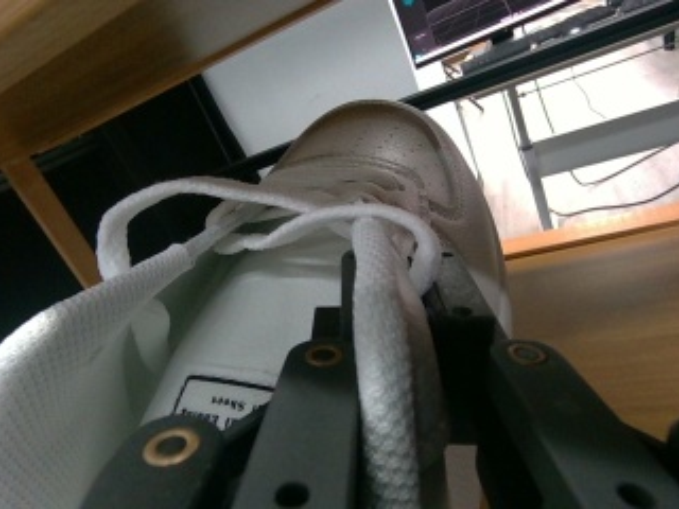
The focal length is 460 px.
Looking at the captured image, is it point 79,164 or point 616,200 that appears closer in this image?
point 79,164

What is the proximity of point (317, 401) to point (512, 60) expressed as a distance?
3.445 feet

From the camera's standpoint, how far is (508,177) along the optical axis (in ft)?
7.78

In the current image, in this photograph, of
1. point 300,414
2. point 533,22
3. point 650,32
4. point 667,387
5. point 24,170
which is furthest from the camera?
point 533,22

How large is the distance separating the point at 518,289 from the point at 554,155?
158.1 centimetres

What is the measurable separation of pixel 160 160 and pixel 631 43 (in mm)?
1293

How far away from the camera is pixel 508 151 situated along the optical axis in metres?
2.66

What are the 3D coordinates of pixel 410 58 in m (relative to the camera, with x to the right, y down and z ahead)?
(0.242, -0.666, 1.552)

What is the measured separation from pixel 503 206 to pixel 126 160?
158.9cm

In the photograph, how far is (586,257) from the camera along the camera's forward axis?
0.26 m

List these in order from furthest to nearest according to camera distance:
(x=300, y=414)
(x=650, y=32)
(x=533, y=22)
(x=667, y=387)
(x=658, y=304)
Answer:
(x=533, y=22) > (x=650, y=32) > (x=658, y=304) > (x=667, y=387) > (x=300, y=414)

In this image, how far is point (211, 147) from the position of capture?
167.8 centimetres

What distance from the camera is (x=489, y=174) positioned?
8.169 feet

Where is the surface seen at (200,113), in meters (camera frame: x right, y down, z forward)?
(-0.491, -0.501, 1.653)

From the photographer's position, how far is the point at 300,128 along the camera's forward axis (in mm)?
1748

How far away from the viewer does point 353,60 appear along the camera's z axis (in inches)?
62.39

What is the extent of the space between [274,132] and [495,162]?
4.625 feet

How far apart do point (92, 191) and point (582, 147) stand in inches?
62.63

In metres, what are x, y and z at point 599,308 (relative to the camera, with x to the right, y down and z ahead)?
(0.126, 0.026, 0.218)

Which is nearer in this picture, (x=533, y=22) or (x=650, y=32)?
(x=650, y=32)

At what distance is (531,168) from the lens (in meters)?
1.66

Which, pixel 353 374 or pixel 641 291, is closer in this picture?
pixel 353 374

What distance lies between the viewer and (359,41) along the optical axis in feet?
5.08
